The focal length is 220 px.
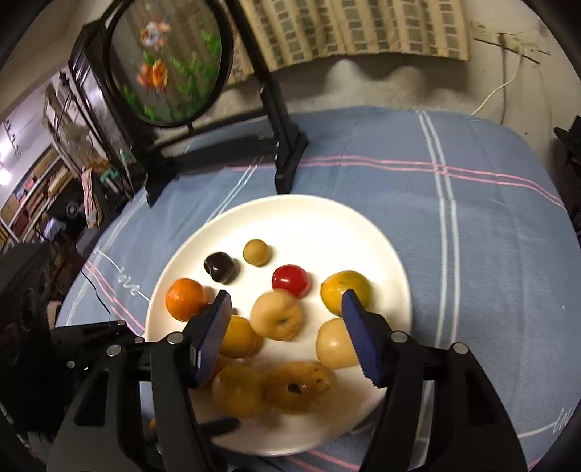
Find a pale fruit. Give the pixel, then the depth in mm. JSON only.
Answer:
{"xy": [276, 315], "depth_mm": 167}

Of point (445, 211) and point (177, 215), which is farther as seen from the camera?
point (177, 215)

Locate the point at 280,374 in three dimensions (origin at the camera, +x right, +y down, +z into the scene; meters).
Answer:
(-0.005, 0.096, 0.135)

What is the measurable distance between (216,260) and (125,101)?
41.6cm

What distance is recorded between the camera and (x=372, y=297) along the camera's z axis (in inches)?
6.66

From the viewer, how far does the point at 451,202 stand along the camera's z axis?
0.194 metres

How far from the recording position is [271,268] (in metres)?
0.231

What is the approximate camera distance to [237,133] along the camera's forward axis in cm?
50.0

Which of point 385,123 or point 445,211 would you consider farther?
point 385,123

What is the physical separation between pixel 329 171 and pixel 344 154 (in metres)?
0.043

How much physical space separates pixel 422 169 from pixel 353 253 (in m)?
0.154

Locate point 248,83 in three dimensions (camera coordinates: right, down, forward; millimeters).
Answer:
(-186, -718, 851)

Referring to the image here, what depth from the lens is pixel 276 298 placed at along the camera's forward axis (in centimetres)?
17.3

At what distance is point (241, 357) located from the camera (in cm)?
16.4

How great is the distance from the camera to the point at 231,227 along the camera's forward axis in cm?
26.5

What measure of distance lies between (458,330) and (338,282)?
0.111 m

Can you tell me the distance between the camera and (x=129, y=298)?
279mm

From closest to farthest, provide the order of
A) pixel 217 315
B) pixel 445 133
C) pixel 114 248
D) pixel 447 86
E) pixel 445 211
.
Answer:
pixel 217 315
pixel 445 211
pixel 445 133
pixel 114 248
pixel 447 86
